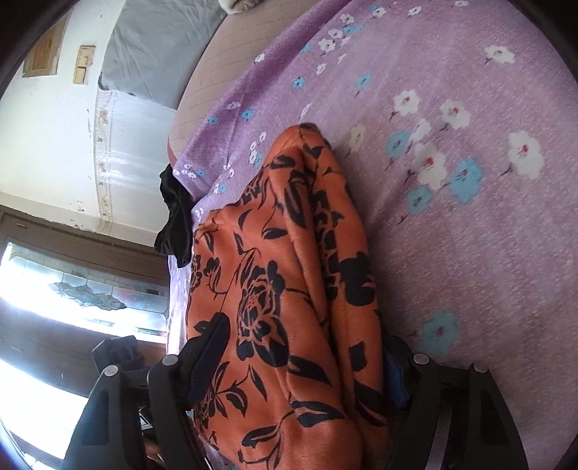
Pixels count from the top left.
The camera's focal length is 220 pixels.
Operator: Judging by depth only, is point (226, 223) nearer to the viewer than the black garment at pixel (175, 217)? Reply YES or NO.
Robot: YES.
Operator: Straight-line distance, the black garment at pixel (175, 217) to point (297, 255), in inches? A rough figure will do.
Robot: Approx. 25 in.
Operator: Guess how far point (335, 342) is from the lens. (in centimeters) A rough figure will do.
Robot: Approx. 9 cm.
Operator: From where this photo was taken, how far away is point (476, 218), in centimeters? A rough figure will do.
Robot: Approx. 7 cm.
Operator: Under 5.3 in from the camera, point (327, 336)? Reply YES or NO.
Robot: YES.
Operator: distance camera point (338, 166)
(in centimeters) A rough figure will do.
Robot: Approx. 13 cm.
